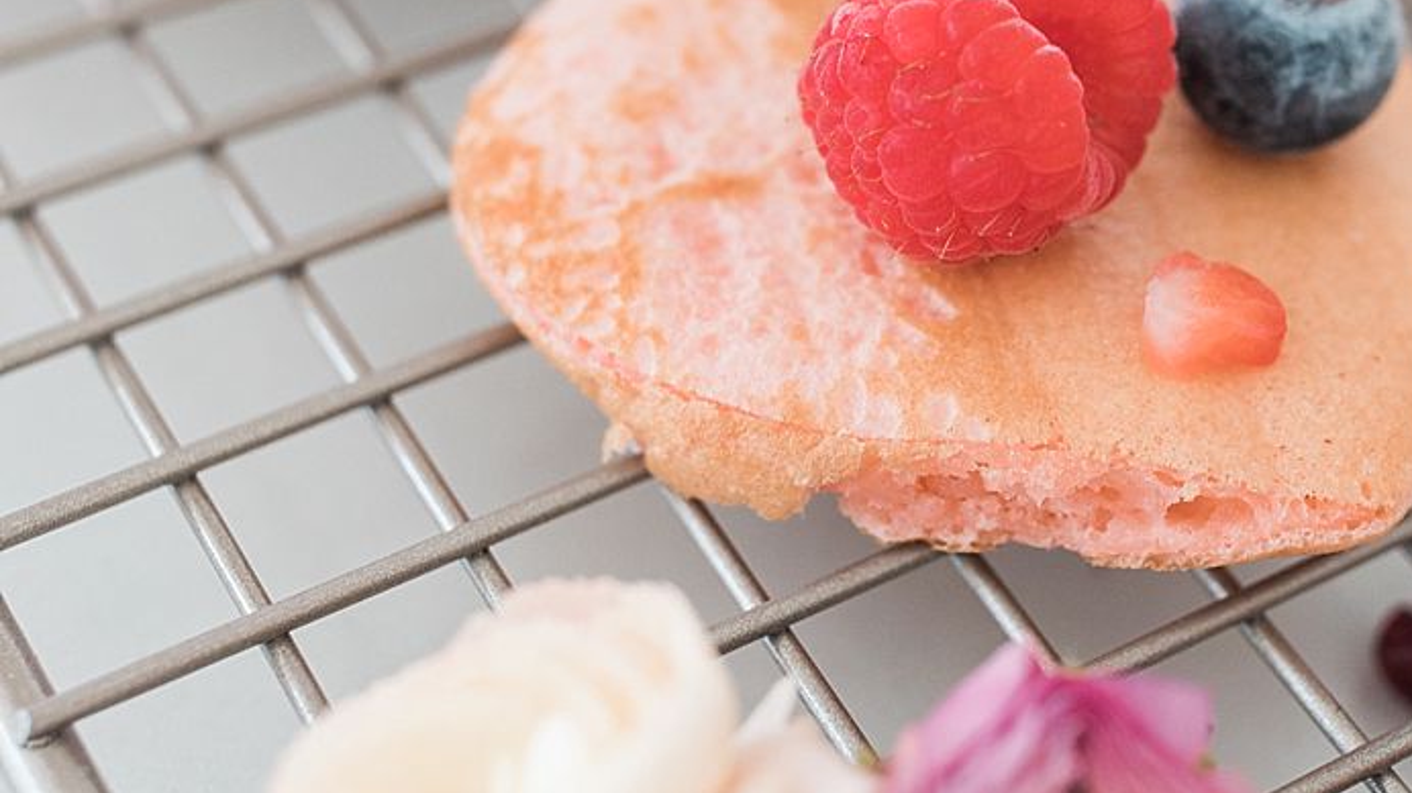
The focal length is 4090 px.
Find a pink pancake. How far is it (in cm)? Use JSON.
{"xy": [986, 353], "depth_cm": 25.6}
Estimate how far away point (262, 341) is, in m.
0.278
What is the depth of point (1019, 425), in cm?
25.2
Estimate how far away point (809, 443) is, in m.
0.252
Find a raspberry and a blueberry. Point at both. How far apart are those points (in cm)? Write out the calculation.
Raspberry: at (986, 84), depth ≈ 24.8 cm
Blueberry: at (1286, 39), depth ≈ 26.3 cm
Difference across the image ≈ 1.9 cm
Depth difference = 26.3 - 24.8 = 1.5 cm
Straight-line distance = √(difference across the image² + depth difference²) = √(1.9² + 1.5²) = 2.4 cm
